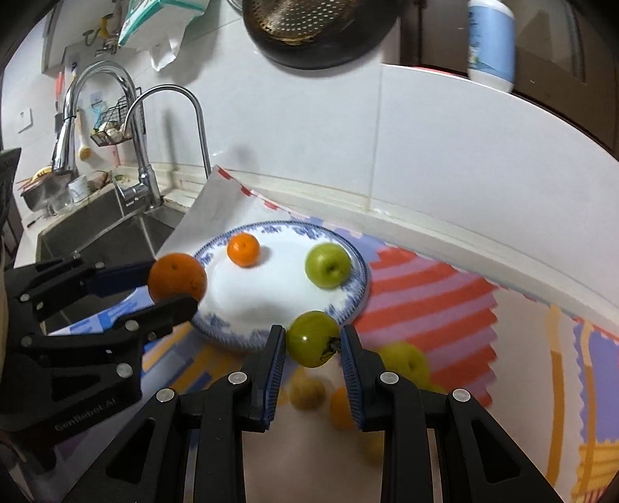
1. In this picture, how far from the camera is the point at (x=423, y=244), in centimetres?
Looks like 30.3 centimetres.
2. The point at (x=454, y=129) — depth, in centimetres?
The camera is 21.9 centimetres from the point at (x=454, y=129).
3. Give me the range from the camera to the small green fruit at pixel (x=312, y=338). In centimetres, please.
About 11.4 centimetres from the camera.
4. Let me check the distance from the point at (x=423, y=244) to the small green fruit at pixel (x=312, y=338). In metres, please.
Roughly 0.247 metres in a straight line.
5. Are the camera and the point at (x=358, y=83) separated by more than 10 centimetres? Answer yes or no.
Yes
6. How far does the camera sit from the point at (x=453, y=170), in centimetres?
24.6 centimetres.
